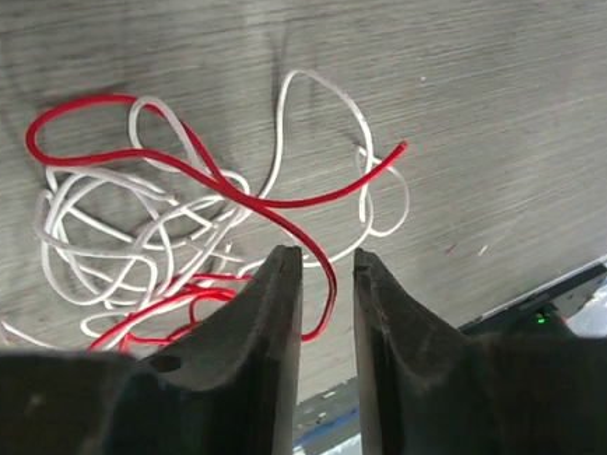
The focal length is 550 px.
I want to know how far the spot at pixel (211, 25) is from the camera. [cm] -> 13.7 cm
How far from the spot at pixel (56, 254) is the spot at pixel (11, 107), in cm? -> 5.3 cm
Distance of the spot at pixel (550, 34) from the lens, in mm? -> 206 mm
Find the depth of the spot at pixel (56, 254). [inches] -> 6.6 in
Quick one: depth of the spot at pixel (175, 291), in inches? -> 7.9 in
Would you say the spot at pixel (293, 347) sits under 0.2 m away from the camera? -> yes
